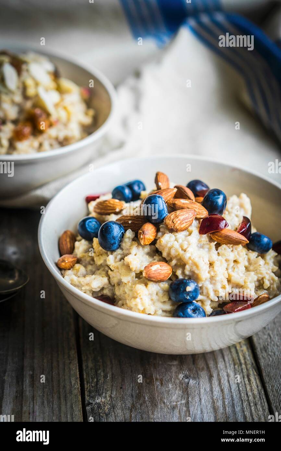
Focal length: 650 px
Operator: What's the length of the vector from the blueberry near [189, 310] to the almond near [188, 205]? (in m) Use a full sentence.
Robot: Going straight from the blueberry near [189, 310] to the almond near [188, 205] covers 0.057 m.
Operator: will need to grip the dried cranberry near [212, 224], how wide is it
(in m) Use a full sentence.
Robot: The real width of the dried cranberry near [212, 224] is roughly 0.009 m.
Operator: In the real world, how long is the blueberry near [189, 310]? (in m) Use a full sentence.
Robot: The true length of the blueberry near [189, 310], not its pixel size, is 0.015 m.
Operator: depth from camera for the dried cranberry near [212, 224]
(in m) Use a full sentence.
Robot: The range from the camera to the dried cranberry near [212, 224] is 0.325 m.
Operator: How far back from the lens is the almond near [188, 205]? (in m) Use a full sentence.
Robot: The distance between the lens and the almond near [188, 205] is 0.333 m.
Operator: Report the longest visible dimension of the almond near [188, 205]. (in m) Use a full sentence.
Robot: Lengthwise, the almond near [188, 205] comes in at around 0.021 m.
